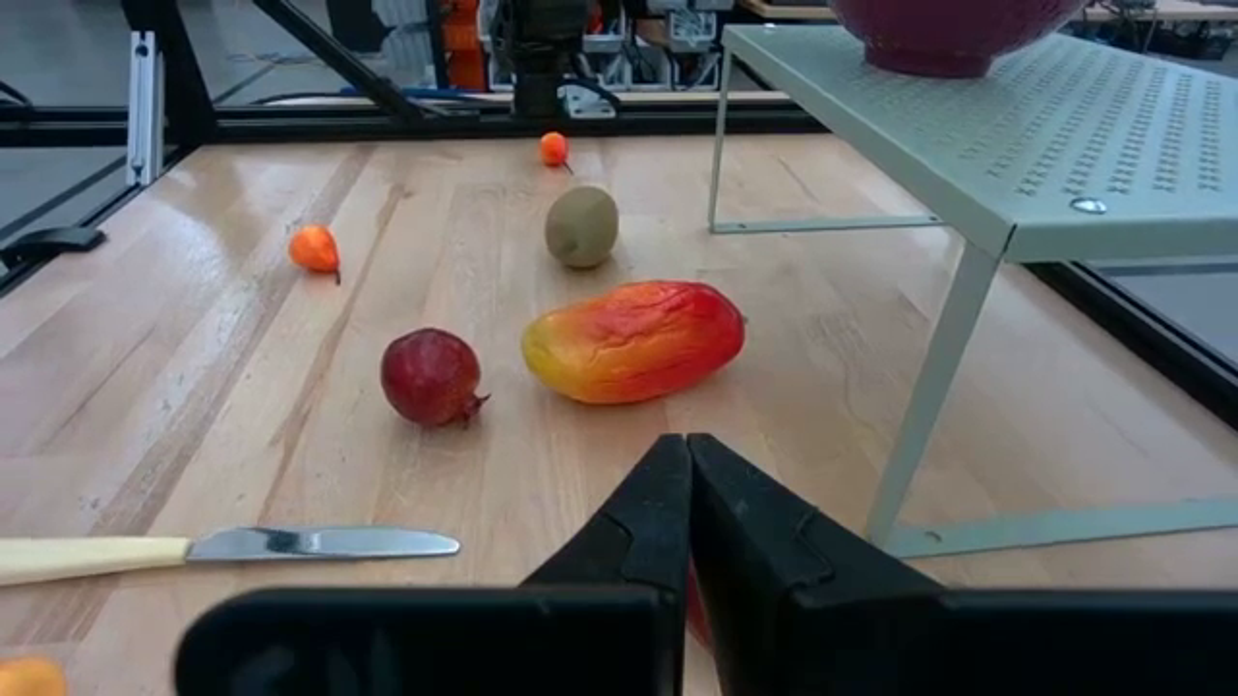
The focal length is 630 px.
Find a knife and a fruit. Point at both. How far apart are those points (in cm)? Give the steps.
Knife: at (35, 559), depth ~ 24.6 cm
Fruit: at (621, 348), depth ~ 31.7 cm
Difference in the image plane ~ 24.9 cm
Depth difference = 31.7 - 24.6 = 7.1 cm
Straight-line distance = sqrt(difference in the image plane**2 + depth difference**2) = sqrt(24.9**2 + 7.1**2) = 25.9 cm
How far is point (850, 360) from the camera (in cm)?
37.8
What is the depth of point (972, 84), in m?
0.305
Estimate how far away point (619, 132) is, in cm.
71.6
